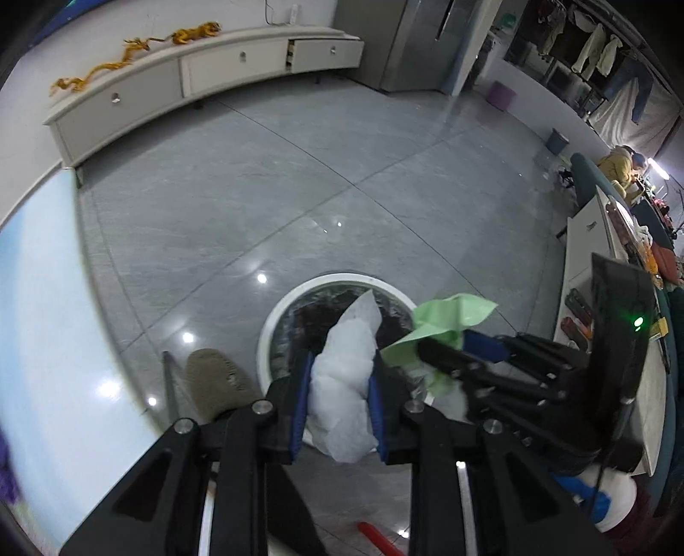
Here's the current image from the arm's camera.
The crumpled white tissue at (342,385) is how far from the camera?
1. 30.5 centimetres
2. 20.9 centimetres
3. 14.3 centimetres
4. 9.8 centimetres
4.
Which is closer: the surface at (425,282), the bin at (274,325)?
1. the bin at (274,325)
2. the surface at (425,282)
1.
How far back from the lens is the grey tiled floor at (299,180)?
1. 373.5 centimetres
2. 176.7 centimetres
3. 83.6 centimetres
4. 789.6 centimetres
3.
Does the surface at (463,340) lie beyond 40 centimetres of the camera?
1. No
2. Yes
1.
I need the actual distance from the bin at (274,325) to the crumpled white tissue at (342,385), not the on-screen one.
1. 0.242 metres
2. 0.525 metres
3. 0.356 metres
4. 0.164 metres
1.
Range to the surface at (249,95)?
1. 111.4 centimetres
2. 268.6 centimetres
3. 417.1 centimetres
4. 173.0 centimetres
1.
